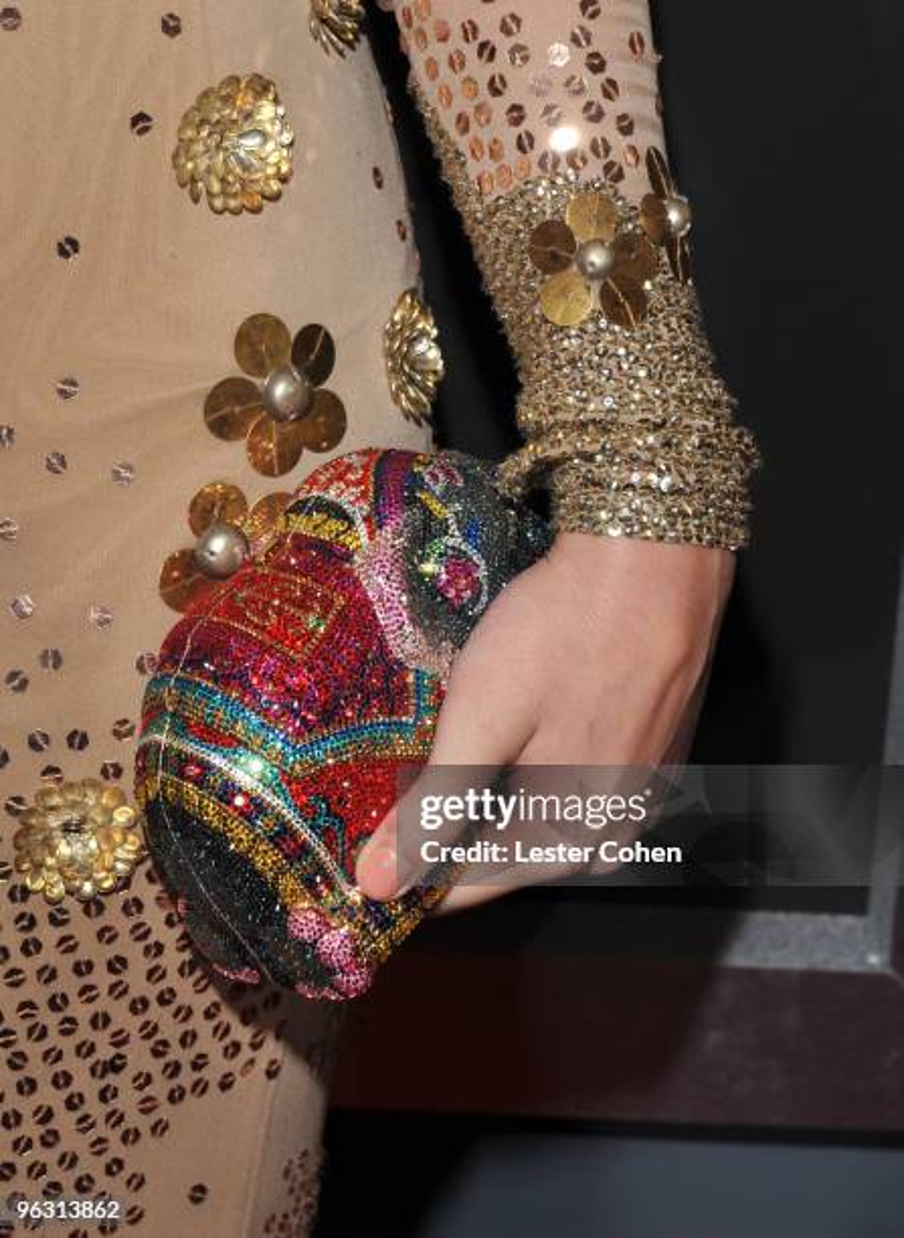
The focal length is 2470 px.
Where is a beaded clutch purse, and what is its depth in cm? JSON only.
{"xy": [318, 713], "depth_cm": 64.1}
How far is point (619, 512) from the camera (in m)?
0.662
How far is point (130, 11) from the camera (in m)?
0.673
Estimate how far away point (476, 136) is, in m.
0.687
